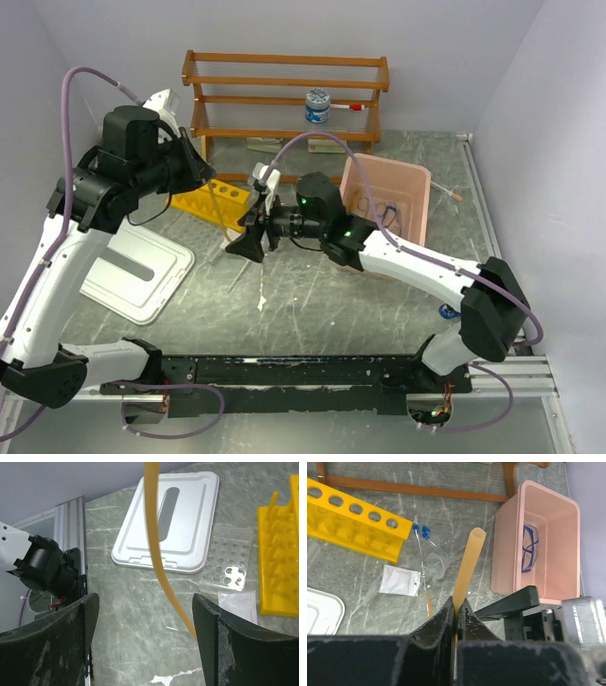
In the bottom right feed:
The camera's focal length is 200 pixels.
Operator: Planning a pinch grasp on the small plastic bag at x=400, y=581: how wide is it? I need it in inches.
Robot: around 2.3 inches
